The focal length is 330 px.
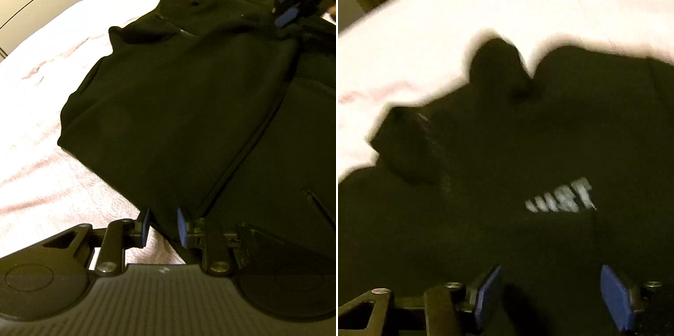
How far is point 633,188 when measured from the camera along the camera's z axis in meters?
0.136

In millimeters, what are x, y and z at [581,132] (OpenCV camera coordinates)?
(39, -19, 169)

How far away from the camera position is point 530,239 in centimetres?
14.5

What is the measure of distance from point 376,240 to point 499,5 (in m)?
0.310

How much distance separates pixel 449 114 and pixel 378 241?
0.347 feet

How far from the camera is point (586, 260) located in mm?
129

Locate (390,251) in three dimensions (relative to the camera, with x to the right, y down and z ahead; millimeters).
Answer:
(-69, 47, 179)

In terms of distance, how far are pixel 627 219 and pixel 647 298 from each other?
4.8 cm

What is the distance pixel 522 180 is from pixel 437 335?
0.104 meters

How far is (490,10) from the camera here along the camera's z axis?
370 millimetres

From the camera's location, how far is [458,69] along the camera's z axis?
30.6 centimetres

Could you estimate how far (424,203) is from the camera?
189mm

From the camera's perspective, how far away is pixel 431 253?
0.543 feet

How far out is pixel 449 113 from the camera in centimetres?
24.2

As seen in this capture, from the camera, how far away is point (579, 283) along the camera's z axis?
0.126 meters

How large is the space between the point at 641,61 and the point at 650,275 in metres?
0.130

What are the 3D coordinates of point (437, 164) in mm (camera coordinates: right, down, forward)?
(-44, -3, 206)

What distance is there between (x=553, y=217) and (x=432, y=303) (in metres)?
0.075
